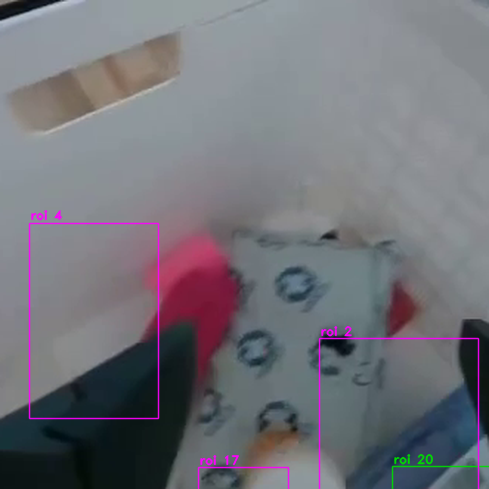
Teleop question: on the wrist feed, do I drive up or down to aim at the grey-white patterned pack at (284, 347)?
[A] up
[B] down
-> [B] down
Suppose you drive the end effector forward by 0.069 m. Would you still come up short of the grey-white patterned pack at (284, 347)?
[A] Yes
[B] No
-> [A] Yes
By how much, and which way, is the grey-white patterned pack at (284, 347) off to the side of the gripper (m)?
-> left 0.018 m
